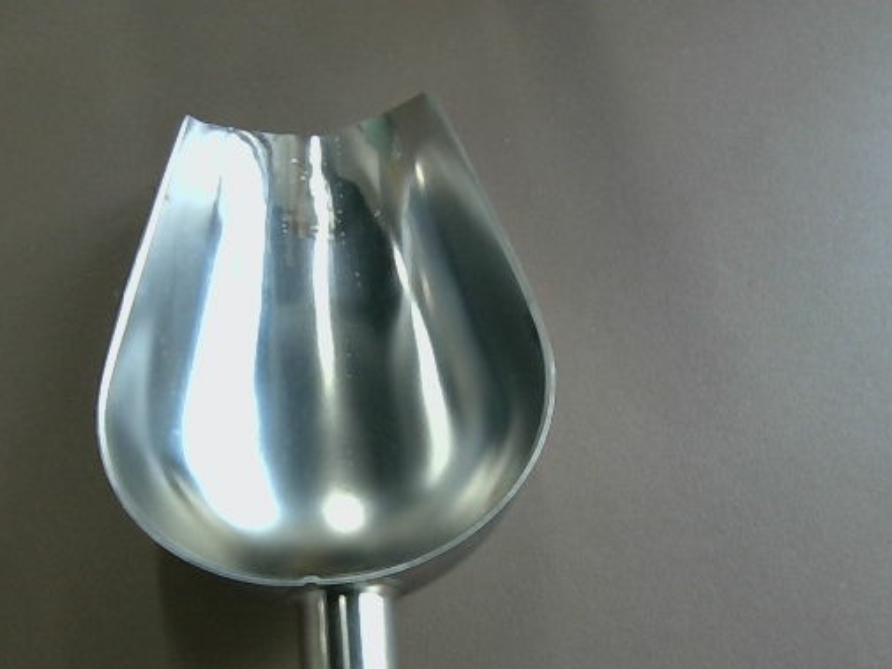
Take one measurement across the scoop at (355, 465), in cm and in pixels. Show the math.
Real span ~ 9.0 cm
Opposite edges: (104, 382), (498, 512)
Apparent span = sqrt((498 - 104)**2 + (512 - 382)**2) = 415 px
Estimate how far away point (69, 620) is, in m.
0.199
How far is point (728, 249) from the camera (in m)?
0.227
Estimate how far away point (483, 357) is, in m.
0.193
